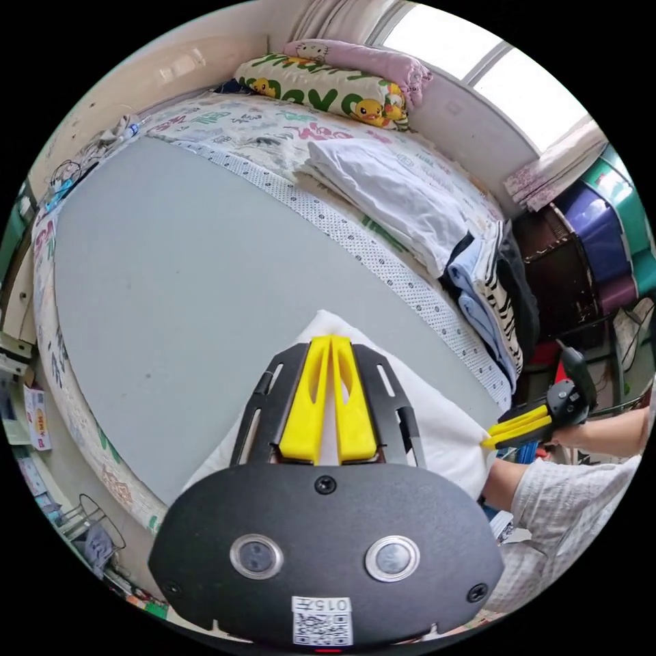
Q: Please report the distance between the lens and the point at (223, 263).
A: about 0.275 m
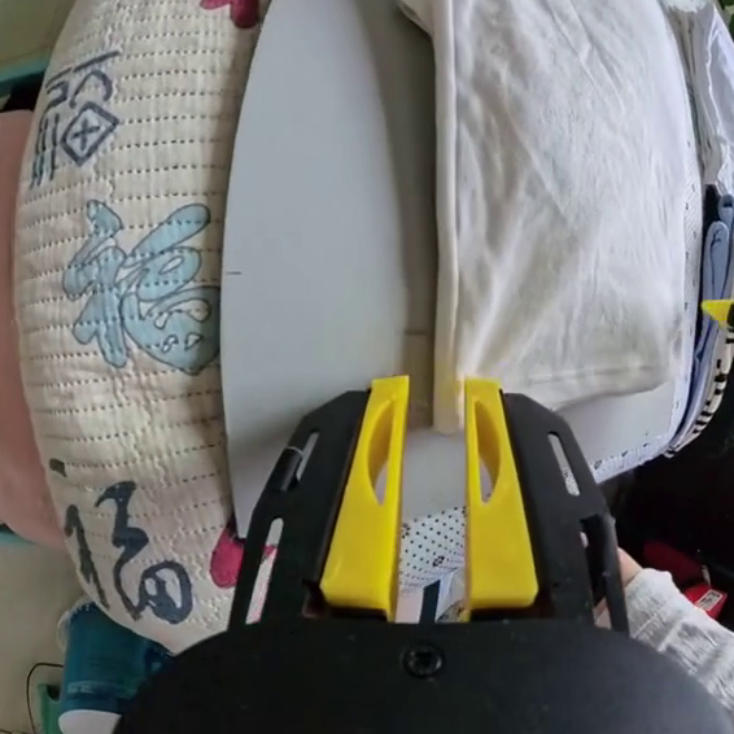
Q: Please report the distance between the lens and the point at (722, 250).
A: about 0.357 m
